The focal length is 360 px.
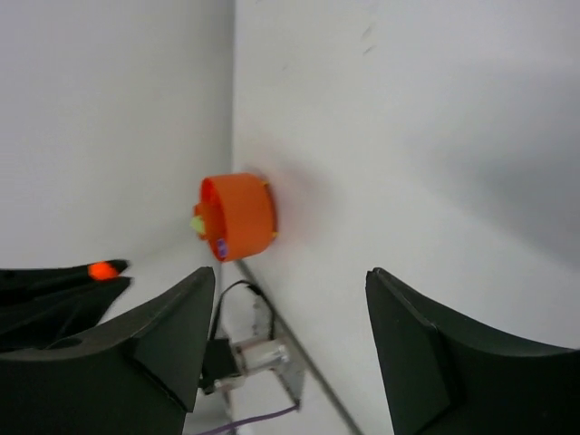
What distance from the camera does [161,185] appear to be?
791 mm

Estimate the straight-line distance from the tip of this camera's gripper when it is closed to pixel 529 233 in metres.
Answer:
0.196

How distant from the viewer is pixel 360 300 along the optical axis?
17.26 inches

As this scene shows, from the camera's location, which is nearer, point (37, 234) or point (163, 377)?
point (163, 377)

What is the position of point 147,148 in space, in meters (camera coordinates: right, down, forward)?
(-0.311, -0.154, 0.739)

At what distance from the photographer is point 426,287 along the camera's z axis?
1.122 feet

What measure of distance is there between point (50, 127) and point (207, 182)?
310mm

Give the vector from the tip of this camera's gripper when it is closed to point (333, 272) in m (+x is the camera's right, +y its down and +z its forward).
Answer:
(0.052, 0.046, 0.333)

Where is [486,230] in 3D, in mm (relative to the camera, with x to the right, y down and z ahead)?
(149, 7, 278)

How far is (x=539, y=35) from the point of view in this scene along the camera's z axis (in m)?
0.224

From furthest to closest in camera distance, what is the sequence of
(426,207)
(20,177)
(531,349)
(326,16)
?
(20,177) > (326,16) > (426,207) > (531,349)

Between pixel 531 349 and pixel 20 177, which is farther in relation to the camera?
pixel 20 177

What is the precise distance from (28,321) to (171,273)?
0.667 m

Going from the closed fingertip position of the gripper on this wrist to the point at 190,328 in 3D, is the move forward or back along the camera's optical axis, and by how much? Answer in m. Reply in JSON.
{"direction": "back", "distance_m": 0.035}

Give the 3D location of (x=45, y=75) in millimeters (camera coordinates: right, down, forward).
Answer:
(-428, -250, 601)

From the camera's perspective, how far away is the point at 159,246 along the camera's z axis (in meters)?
0.857

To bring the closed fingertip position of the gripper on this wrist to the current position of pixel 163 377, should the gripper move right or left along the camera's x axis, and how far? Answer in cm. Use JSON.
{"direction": "left", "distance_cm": 3.1}

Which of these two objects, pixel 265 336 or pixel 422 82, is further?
pixel 265 336

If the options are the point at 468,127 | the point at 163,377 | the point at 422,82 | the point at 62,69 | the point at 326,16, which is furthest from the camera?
the point at 62,69

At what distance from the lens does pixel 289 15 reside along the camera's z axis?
464 mm

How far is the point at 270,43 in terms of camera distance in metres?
0.519

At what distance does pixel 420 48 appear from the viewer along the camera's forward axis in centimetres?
30.1

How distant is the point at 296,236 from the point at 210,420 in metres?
0.971

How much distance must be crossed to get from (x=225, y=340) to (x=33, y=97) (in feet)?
1.757

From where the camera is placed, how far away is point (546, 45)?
0.221 m

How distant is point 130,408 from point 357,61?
37.4cm

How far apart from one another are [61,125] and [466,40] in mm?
677
